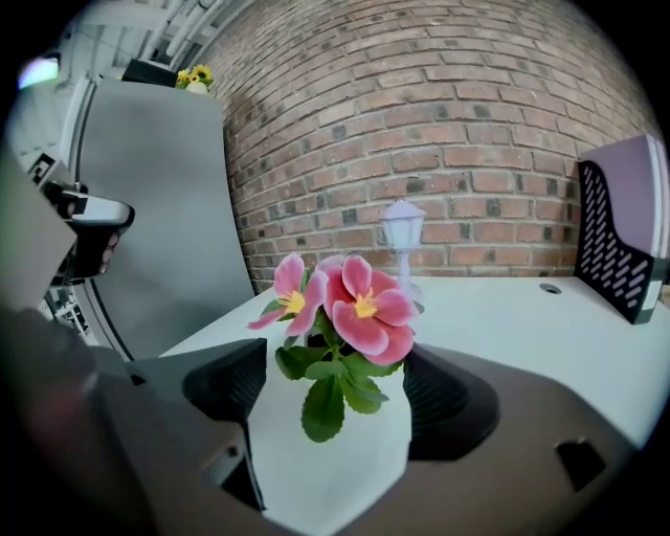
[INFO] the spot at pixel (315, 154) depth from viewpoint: 40 cm.
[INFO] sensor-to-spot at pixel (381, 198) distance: 37 cm.
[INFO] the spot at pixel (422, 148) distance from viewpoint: 29 cm.
